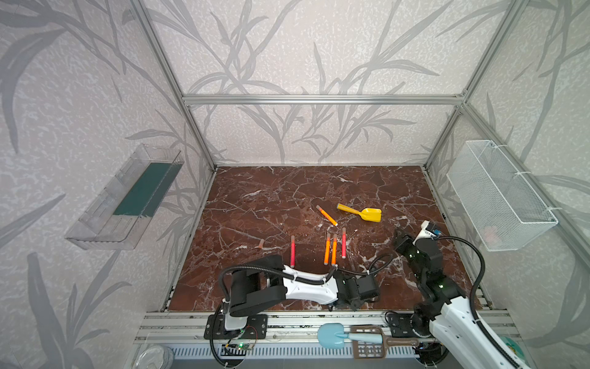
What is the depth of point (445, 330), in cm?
60.1
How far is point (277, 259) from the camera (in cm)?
48.2
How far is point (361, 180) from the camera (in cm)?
117.7
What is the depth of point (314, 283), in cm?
52.4
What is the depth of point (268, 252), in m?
0.924
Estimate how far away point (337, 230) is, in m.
0.991
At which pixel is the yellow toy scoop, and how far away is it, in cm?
(370, 214), 103.5 cm
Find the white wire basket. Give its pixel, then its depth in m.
(504, 209), 0.646 m
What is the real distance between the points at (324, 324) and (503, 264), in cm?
66.4
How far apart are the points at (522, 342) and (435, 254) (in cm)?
50.1
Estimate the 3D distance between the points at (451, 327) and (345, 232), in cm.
46.7
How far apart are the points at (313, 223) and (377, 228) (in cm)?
28.2
